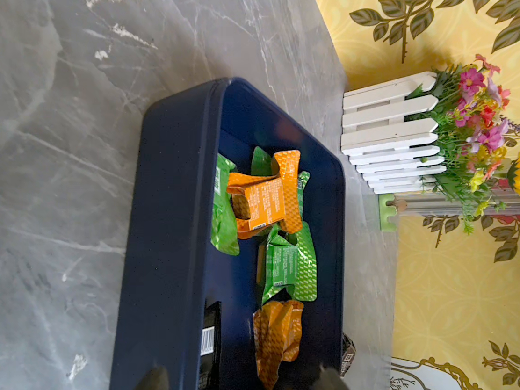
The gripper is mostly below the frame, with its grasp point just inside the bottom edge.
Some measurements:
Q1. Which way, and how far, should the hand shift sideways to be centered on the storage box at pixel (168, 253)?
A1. Something like 33 millimetres to the left.

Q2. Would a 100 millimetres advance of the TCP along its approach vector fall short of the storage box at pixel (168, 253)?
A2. No.

